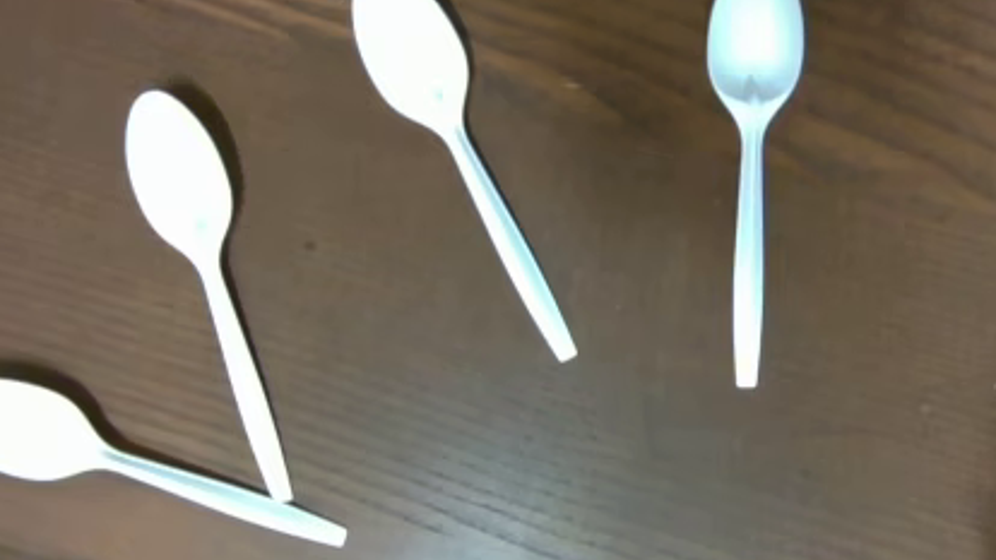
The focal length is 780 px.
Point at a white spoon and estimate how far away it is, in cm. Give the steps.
Position in the image: (176, 171)
Opposite edges: (150, 93), (286, 501)
Apparent size = sqrt((286 - 150)^2 + (501 - 93)^2) = 430 px
Real size ≈ 17.0 cm
Depth = focal length * real size / apparent size = 780 * 17.0 / 430 = 30.8 cm
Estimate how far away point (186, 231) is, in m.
0.310
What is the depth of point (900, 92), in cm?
31.2
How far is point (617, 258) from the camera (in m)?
0.315
